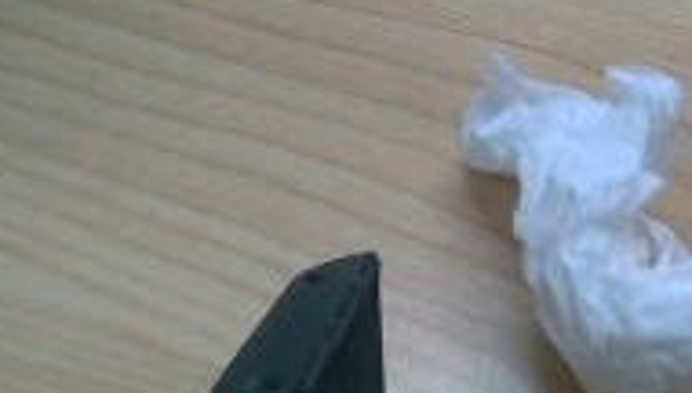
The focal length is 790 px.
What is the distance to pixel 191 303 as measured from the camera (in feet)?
0.46

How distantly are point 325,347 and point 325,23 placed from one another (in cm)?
11.1

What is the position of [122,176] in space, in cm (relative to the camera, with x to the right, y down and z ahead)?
(-4.1, -0.3, 16.1)

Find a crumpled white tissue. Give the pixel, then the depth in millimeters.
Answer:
[635, 285], 91 millimeters

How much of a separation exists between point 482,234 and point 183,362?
0.177ft

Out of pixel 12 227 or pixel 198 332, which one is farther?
pixel 12 227

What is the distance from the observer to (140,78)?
0.578 feet

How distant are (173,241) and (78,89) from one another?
4.7 centimetres

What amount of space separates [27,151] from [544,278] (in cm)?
11.3

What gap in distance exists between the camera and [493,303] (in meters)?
0.13

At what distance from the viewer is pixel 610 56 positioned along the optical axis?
0.16 meters

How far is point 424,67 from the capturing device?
0.538 ft

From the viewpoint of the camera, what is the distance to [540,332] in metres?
0.12

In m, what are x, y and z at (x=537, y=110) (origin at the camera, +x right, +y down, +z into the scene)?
(0.029, -0.013, 0.118)

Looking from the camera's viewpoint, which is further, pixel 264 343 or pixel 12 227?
pixel 12 227

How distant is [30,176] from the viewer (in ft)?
0.54

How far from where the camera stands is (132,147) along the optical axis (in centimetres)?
16.5
